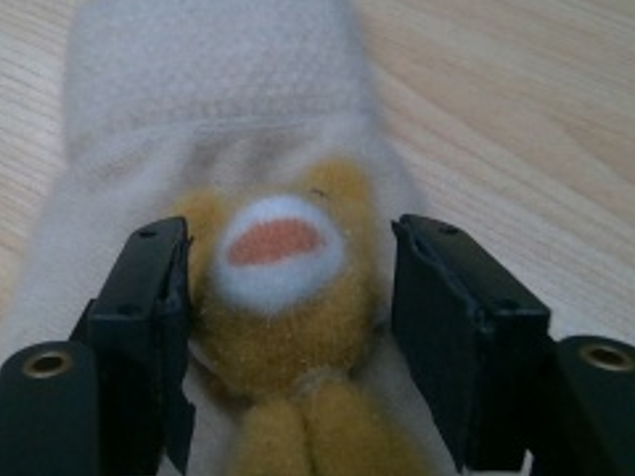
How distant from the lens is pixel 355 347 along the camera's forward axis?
0.322 feet

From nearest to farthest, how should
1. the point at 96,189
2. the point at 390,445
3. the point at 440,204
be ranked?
the point at 390,445 → the point at 96,189 → the point at 440,204

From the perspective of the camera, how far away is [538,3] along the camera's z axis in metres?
0.182

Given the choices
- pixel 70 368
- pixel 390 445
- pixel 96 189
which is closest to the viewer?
pixel 70 368

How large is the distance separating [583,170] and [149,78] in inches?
4.48

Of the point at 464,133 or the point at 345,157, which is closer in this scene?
the point at 345,157

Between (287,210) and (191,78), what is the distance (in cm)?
5.5

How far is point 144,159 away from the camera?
4.81 inches

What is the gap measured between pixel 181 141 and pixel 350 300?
5.5 cm

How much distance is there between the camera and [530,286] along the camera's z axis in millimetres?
142

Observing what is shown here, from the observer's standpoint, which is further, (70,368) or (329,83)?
(329,83)

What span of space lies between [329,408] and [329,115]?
70 mm

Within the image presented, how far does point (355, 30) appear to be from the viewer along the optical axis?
0.163m

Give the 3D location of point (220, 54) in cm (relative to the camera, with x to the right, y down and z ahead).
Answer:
(-2.4, -4.6, 14.1)

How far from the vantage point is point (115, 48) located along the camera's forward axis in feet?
0.462

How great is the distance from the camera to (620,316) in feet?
0.467

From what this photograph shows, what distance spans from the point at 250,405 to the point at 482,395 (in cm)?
4.0

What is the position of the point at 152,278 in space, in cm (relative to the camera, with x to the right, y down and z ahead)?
(-2.2, 0.5, 7.5)

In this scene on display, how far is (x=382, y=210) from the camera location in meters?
0.122

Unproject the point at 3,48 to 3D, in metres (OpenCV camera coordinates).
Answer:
(-0.089, -0.054, 0.152)

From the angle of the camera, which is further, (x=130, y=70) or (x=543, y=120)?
(x=543, y=120)

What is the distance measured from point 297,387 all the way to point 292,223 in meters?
0.027

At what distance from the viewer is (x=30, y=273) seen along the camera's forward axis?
124 mm
